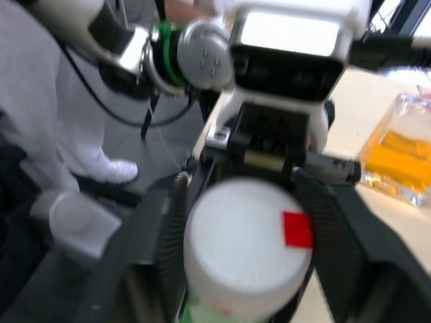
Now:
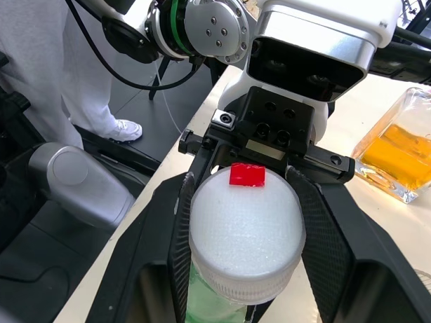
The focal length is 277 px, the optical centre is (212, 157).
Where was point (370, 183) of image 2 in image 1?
[377, 191]
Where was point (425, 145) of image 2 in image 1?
[424, 147]
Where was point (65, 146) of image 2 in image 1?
[65, 192]
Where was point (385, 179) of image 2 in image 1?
[391, 185]
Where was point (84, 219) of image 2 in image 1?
[91, 265]
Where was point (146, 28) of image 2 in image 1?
[140, 68]
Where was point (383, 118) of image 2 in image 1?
[378, 126]
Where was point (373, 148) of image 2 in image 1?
[374, 156]
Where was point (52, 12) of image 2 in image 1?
[44, 65]
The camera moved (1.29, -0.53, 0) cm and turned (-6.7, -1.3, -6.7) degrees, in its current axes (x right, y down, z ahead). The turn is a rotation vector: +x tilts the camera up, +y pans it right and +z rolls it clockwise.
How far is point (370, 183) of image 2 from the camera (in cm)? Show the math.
Same point in image 1: (377, 191)
Lens distortion: small
Corrected for the turn = (377, 191) rotated by (6.7, 1.3, 6.7) degrees = (380, 178)
Shift in x = 380 - 370 = 10 px
Pixels from centre = 380 - 212 = 168 px
Depth = (focal length · move right - pixels from centre · move ahead) / shift = (277 · 1.29 - 168 · 0) / 10 = (357.33 - 0) / 10 = 357.33 / 10 = 35.7 cm
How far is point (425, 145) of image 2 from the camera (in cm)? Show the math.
Same point in image 1: (424, 147)
Lens distortion: too large to triangulate
Estimated depth ≈ 30.0 cm
